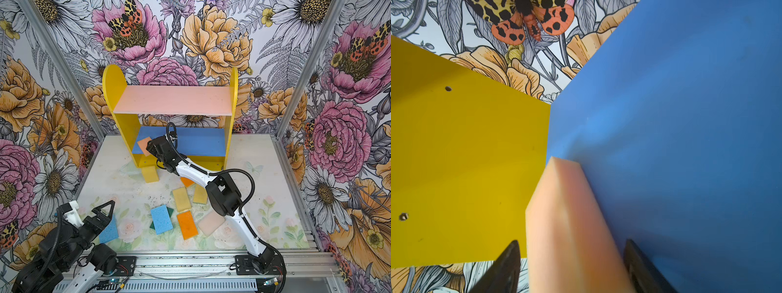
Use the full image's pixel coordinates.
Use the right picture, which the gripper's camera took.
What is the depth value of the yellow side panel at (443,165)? 0.151 metres
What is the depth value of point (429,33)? 0.261 metres
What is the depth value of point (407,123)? 0.144 metres
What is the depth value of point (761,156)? 0.067 metres
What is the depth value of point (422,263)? 0.122 metres
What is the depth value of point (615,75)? 0.149 metres
